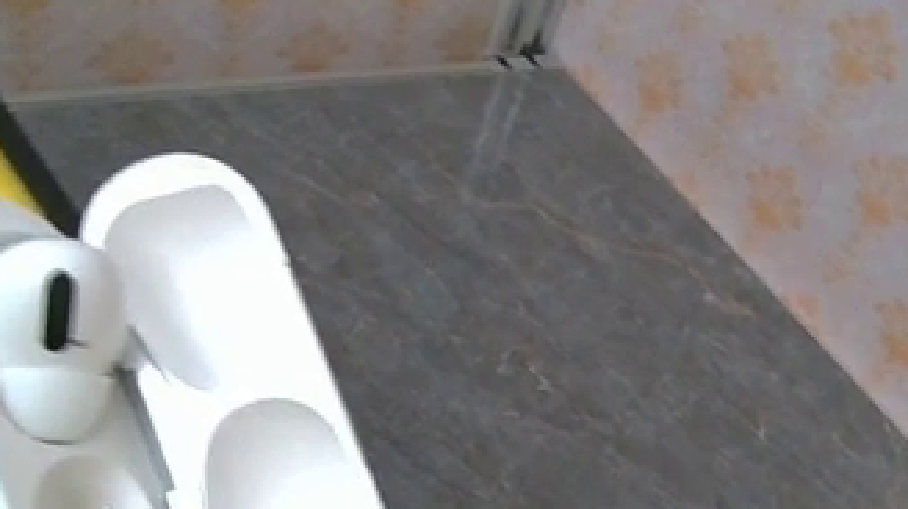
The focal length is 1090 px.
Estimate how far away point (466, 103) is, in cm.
80.7
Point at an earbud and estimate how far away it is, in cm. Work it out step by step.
Pixel: (42, 300)
Edge pixels: (26, 243), (84, 436)
Apparent span = sqrt((84 - 26)^2 + (436 - 243)^2) = 202 px
True span: about 2.1 cm
Distance from the camera = focal length * true span / apparent span = 1090 * 2.1 / 202 = 11.3 cm
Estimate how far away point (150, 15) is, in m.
0.749
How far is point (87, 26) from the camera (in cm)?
72.8
